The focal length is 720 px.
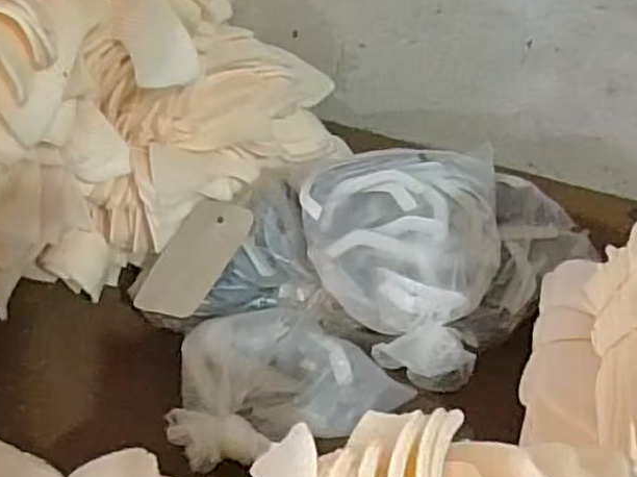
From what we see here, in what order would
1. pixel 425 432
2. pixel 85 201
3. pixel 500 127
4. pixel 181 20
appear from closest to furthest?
pixel 425 432 < pixel 181 20 < pixel 85 201 < pixel 500 127

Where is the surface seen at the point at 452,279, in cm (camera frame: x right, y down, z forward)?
(8.9, 2.7, 48.1)

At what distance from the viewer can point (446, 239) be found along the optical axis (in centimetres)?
49.1

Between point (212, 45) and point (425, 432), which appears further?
point (212, 45)

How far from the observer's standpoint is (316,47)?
2.250 feet

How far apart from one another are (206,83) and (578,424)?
33.1 cm

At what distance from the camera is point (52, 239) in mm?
512

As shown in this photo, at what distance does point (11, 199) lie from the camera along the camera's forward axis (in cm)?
48.6

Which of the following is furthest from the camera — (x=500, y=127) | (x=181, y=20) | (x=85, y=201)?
(x=500, y=127)

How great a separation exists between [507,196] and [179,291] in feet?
0.86

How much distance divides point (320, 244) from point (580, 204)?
11.79 inches

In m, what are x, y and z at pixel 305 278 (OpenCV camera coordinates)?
(-0.009, 0.029, 0.517)

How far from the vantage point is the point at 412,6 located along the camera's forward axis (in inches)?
24.63

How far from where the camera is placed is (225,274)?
0.53 metres

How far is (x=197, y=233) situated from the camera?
0.53 metres

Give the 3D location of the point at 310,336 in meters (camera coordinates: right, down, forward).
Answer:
(-0.005, 0.065, 0.476)

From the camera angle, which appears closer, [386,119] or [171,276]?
[171,276]

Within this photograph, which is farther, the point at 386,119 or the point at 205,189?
the point at 386,119

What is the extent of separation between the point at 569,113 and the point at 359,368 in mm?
315

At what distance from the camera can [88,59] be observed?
1.597ft

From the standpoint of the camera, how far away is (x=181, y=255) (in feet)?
1.72

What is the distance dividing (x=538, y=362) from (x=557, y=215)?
0.543 ft
